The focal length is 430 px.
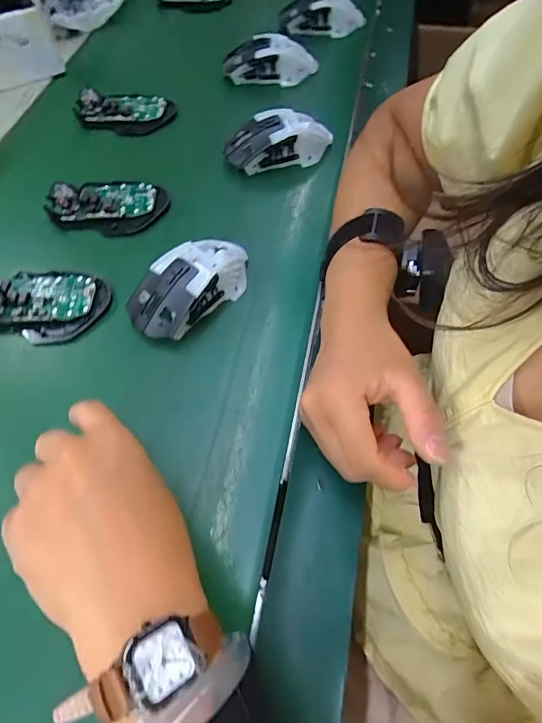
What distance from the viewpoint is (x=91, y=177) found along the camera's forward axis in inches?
22.02

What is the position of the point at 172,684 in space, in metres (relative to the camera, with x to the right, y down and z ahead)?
(-0.035, 0.115, 0.154)

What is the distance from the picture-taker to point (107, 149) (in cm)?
52.0

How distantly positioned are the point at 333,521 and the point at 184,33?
77.1 cm

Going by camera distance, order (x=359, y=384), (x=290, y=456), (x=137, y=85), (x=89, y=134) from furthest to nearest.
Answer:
(x=137, y=85) → (x=89, y=134) → (x=290, y=456) → (x=359, y=384)

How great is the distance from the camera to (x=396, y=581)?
315mm

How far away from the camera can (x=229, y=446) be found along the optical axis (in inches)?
12.11

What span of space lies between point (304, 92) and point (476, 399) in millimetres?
484

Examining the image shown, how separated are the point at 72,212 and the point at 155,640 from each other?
1.257 feet

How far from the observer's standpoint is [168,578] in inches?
7.21

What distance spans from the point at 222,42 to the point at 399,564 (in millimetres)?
867

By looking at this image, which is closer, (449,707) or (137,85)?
(449,707)

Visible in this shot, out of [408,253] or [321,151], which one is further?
[321,151]

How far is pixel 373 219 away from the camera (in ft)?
1.096

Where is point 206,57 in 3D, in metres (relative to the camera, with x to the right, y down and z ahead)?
(-0.116, -0.545, 0.778)

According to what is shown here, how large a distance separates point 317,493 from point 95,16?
0.750m

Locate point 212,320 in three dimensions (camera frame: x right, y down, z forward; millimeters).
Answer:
(-50, -35, 367)

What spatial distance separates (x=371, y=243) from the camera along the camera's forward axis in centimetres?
31.8

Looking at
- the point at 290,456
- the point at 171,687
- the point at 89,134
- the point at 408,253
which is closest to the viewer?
the point at 171,687

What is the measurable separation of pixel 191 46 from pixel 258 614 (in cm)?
83.8

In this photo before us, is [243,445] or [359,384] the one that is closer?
[359,384]

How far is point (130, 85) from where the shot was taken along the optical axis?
2.583 feet

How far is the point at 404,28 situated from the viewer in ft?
1.956
